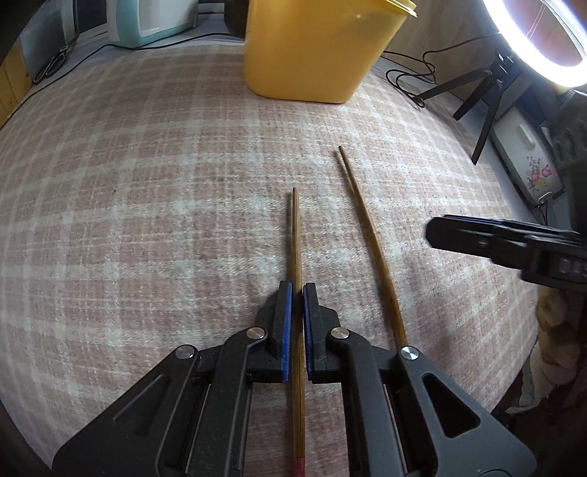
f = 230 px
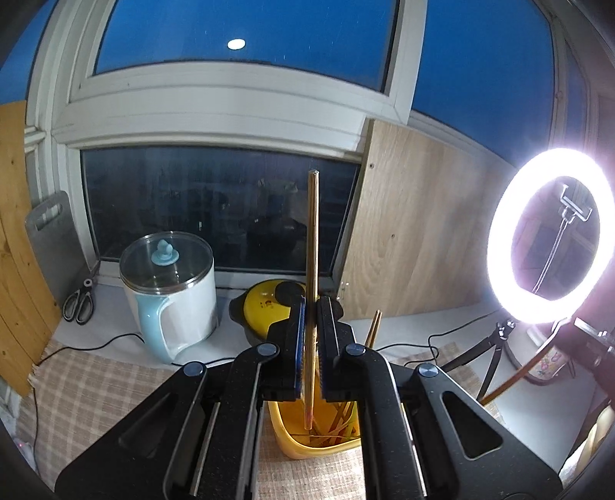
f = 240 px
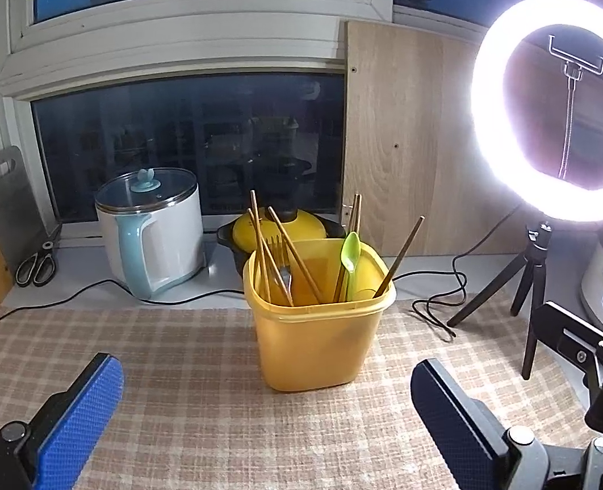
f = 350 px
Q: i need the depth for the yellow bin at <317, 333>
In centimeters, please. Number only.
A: 32.0
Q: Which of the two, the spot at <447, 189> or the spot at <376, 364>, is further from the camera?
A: spot at <447, 189>
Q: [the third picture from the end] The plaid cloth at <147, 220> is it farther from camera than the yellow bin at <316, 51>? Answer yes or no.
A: no
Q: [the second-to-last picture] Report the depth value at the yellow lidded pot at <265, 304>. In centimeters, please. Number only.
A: 37.1
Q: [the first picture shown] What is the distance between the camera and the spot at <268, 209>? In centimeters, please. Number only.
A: 14.5
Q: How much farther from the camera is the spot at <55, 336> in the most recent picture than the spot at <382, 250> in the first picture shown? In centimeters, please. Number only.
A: 25.1
